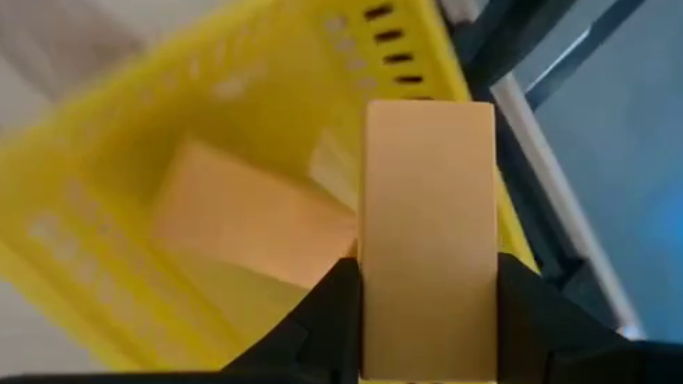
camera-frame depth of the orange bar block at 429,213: 9 cm
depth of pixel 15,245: 10 cm
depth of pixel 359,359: 9 cm
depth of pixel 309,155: 17 cm
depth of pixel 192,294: 17 cm
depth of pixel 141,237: 15 cm
